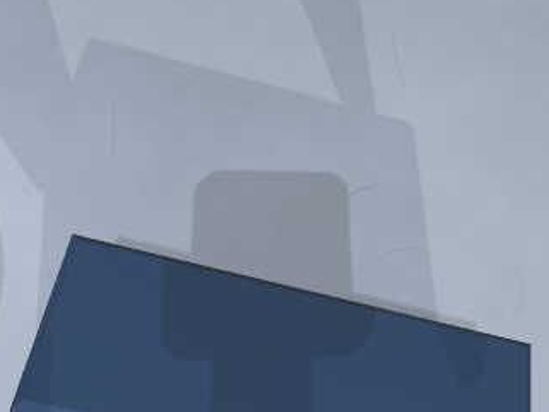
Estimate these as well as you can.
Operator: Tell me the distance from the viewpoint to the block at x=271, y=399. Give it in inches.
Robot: 5.0 inches, roughly.
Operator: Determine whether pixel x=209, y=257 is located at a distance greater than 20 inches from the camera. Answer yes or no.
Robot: no
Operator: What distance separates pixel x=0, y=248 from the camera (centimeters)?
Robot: It's 17.4 centimeters away.
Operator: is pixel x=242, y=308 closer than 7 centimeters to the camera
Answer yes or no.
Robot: no
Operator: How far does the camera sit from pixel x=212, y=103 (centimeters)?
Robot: 20.2 centimeters from the camera.
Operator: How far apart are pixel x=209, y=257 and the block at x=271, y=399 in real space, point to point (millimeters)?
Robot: Just about 59 millimeters.
